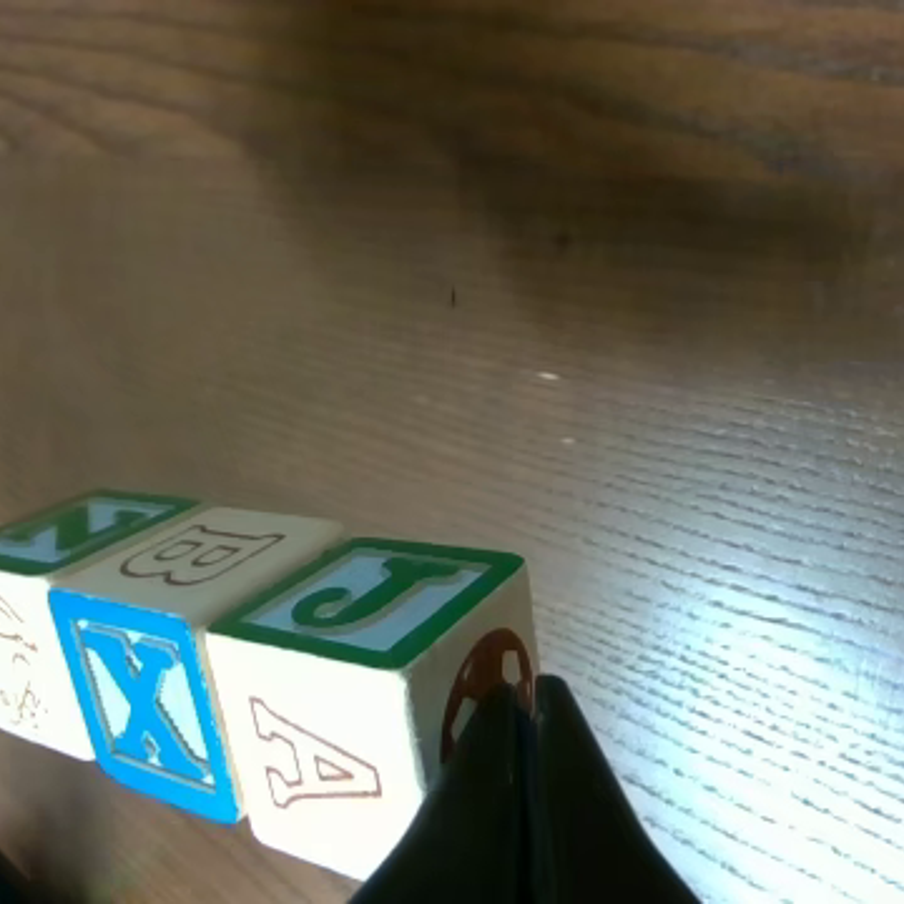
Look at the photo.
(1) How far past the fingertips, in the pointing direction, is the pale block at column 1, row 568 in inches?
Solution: approximately 1 inch
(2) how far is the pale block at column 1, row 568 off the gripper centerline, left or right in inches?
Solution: 3 inches left
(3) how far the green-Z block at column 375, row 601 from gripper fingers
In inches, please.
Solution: approximately 1 inch
